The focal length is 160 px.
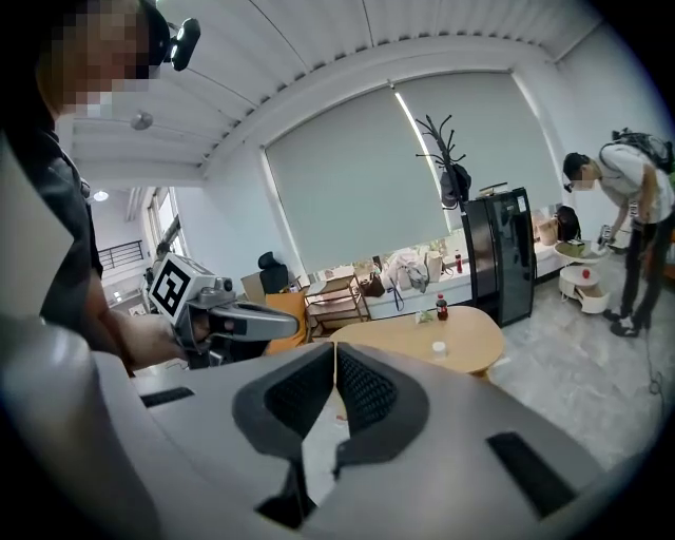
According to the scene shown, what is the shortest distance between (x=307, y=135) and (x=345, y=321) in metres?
2.265

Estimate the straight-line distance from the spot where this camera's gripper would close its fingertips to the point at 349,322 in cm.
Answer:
178.9

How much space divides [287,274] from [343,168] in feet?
4.333

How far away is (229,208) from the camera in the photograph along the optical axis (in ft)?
6.325

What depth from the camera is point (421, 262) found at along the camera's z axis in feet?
4.936

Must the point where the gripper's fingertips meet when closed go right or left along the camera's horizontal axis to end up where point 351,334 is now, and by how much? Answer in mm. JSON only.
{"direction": "right", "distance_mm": 96}

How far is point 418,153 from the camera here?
4.320 feet

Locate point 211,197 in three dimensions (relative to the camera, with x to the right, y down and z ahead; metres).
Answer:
(-2.001, -1.082, 1.994)

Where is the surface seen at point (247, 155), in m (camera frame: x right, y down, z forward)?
(-1.178, -1.434, 1.641)

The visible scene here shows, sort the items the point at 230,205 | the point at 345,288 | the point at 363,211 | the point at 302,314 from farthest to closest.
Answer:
the point at 230,205 > the point at 363,211 > the point at 345,288 > the point at 302,314

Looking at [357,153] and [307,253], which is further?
[307,253]

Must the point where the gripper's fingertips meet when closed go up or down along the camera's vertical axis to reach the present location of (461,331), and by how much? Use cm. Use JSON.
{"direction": "down", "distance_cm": 28.5}

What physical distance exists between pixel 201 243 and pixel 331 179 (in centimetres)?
253.4

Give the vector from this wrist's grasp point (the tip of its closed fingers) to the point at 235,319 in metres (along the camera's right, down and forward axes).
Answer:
(-0.108, 0.006, 0.049)

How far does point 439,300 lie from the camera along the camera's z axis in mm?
796

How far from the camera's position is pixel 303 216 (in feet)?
6.128

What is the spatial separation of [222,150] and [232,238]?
4.240 ft

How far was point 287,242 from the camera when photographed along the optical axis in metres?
1.895

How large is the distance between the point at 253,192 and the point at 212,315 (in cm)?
208.4

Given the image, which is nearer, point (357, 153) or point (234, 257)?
point (357, 153)

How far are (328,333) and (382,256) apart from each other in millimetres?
1085

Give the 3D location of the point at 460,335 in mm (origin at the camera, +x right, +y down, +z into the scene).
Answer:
(611, 350, 644)

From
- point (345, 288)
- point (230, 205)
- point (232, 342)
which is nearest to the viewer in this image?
point (232, 342)

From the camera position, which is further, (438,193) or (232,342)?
(438,193)

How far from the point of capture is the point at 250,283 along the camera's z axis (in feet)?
6.890

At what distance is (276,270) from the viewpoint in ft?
5.737

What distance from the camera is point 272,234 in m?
1.815
